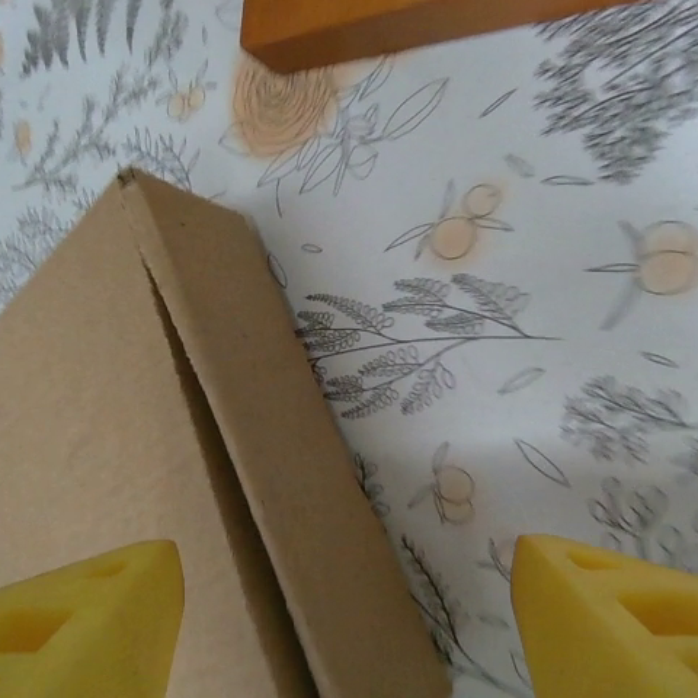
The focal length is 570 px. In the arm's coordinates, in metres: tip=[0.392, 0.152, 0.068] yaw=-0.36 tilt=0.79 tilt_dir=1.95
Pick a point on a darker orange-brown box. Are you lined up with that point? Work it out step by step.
Darker orange-brown box: at (380, 26)
Where the gripper would land if it went straight down: (466, 517)
Gap right in the image ≈ -0.010 m
Gap up in the image ≈ 0.120 m
Image right, in the arm's axes = (cos(yaw), sin(yaw)) = (cos(-0.36), sin(-0.36)) = (0.936, -0.352)
Image up, in the arm's axes = (-sin(yaw), cos(yaw)) = (0.352, 0.936)
Move = gap right × image right + gap up × image up = -0.010 × (0.936, -0.352) + 0.120 × (0.352, 0.936) = (0.033, 0.116) m
Target = tip + move = (0.392, 0.152) + (0.033, 0.116) = (0.425, 0.268) m
Length of the move = √(0.033² + 0.116²) = 0.121 m
Lined up (within 0.02 m)? 0.121 ≥ 0.02, so no
